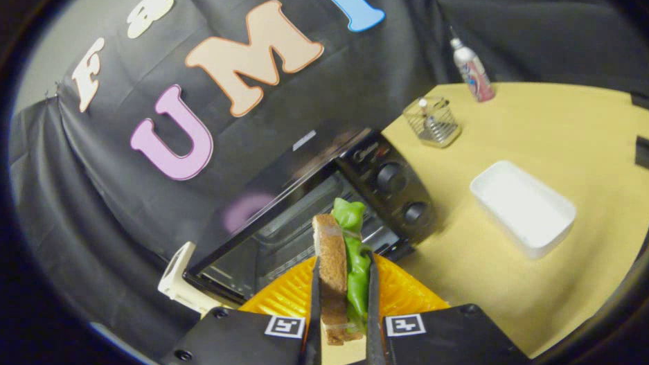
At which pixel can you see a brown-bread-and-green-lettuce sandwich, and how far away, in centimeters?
[342,267], 11.3 centimeters

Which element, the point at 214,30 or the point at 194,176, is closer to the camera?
the point at 214,30

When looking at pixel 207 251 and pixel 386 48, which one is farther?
pixel 386 48

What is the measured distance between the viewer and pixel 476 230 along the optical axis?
0.250 m

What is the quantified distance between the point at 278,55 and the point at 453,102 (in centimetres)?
56.1

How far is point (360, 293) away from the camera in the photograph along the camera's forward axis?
0.333 feet

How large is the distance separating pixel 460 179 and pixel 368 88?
525 mm

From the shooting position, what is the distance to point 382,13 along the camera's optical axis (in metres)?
0.580

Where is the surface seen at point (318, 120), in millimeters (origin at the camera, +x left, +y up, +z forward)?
(21, 230, 718)

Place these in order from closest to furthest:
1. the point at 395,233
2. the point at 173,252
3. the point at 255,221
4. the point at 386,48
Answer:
the point at 255,221 → the point at 395,233 → the point at 386,48 → the point at 173,252

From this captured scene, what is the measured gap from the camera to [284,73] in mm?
626

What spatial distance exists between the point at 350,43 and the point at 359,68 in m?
0.112

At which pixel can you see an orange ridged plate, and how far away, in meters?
(407, 296), 0.085 meters

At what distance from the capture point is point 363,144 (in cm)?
22.3

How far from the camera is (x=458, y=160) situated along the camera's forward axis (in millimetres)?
367

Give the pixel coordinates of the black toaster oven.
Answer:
[311,209]

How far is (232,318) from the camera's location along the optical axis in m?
0.065

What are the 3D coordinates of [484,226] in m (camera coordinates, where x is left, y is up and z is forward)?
(-0.210, -0.073, 0.243)

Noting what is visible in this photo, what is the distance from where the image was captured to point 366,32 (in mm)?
609

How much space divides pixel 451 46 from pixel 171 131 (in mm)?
1152
